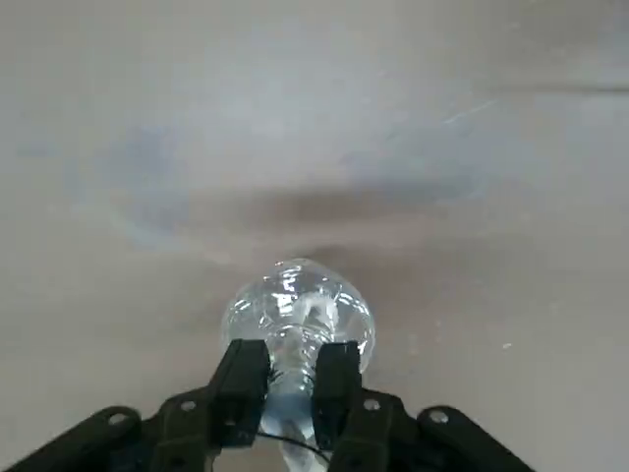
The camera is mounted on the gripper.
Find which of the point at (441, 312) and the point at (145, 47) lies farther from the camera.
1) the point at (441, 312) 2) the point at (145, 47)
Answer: 1)
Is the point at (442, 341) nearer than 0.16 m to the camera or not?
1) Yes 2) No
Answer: 2)
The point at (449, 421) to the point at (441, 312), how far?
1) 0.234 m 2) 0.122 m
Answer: 1)
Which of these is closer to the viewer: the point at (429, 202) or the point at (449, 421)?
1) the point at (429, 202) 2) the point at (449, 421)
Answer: 2)
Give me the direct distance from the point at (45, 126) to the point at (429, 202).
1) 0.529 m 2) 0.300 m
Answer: 2)
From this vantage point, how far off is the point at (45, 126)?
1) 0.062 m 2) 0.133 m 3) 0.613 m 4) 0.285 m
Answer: 4)
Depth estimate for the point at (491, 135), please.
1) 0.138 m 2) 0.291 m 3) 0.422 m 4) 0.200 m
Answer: 2)
